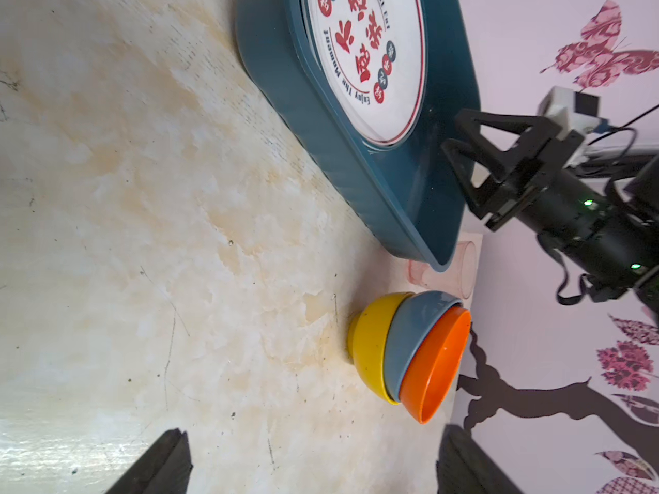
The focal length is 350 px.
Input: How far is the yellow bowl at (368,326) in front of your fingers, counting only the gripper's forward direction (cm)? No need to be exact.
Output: Along where the gripper points, the separation between its tips and the yellow bowl at (368,326) is 22 cm.
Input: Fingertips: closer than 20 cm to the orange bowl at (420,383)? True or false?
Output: False
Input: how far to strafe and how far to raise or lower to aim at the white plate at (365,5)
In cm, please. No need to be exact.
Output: In its own frame, the gripper should go toward the white plate at (365,5) by 6 cm right and 13 cm up.
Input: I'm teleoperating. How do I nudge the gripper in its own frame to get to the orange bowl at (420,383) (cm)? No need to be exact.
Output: The hand-frame displacement from the fingertips to the orange bowl at (420,383) is 10 cm right, 15 cm down and 16 cm forward.
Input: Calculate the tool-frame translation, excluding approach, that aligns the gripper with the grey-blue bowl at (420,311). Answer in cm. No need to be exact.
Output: To center the grey-blue bowl at (420,311) on the tool axis, the gripper moves 11 cm right and 10 cm down.
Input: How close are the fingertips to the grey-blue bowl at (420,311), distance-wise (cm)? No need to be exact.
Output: The straight-line distance between the gripper tips and the grey-blue bowl at (420,311) is 25 cm.
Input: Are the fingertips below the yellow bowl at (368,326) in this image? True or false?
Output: True.
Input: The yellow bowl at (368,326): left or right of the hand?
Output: To center on the yellow bowl at (368,326), the arm must translate right.
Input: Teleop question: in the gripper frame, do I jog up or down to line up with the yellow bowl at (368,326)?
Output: In the tool frame, pointing straight at the yellow bowl at (368,326) requires the gripper to move down.
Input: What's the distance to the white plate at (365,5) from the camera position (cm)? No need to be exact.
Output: Judging by eye, the white plate at (365,5) is 31 cm from the camera.
